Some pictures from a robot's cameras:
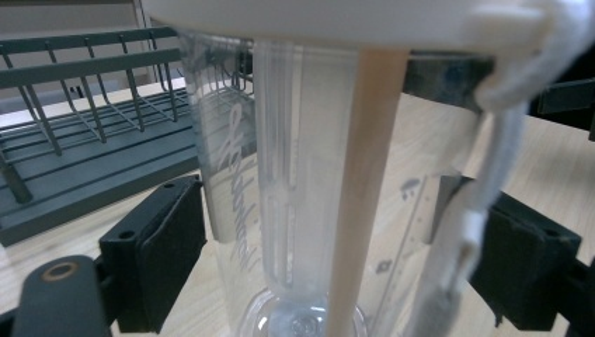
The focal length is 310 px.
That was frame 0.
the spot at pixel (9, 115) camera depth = 0.354 meters
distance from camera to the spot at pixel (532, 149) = 0.351 meters
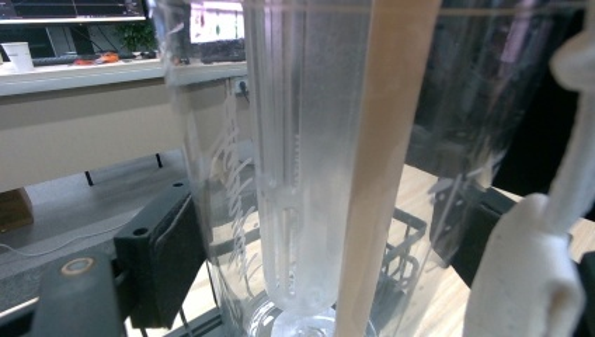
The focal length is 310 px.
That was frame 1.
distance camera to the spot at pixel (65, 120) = 1.253 meters
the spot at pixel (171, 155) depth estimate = 2.291 meters
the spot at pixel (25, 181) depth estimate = 1.248 meters
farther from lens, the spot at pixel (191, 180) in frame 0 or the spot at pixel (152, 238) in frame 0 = the spot at pixel (191, 180) in frame 0
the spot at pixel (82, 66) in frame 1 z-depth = 1.256 meters
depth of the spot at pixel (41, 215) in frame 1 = 1.607 meters
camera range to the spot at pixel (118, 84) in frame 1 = 1.315 meters
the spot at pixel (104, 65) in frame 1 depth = 1.272 meters
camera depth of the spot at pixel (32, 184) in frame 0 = 0.222 meters
